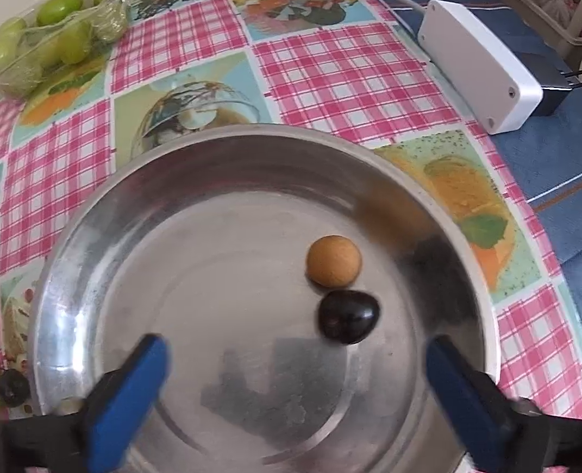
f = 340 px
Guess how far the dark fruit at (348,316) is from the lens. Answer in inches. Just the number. 5.8
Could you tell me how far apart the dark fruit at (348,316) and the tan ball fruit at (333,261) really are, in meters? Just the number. 0.027
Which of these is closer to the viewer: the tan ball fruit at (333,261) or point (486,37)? tan ball fruit at (333,261)
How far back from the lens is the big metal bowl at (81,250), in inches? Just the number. 6.4
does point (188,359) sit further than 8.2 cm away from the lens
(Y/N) Y
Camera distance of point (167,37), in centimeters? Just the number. 26.2
